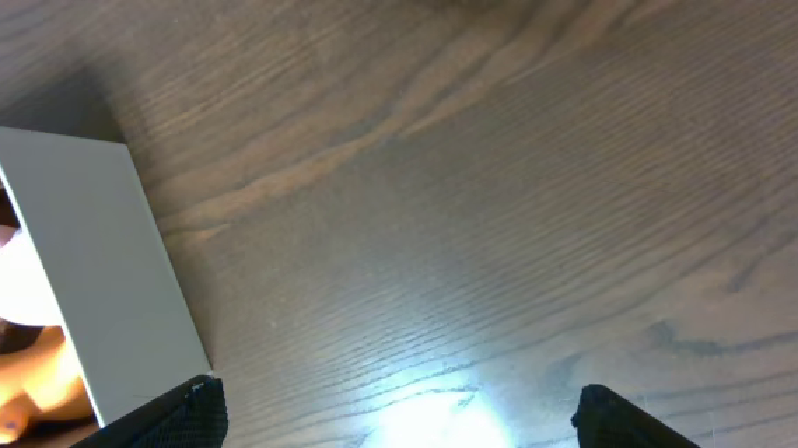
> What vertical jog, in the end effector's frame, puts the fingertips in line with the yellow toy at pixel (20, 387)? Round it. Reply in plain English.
For the arm to point straight at the yellow toy at pixel (20, 387), its up/down shift in gripper coordinates is 13 centimeters down.
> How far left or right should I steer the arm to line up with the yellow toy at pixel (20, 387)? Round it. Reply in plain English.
The off-center distance of the yellow toy at pixel (20, 387) from the gripper centerline is 25 centimeters to the left.
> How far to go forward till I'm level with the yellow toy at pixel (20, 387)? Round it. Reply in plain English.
The approach-axis offset between the TCP and the yellow toy at pixel (20, 387) is 16 centimeters.
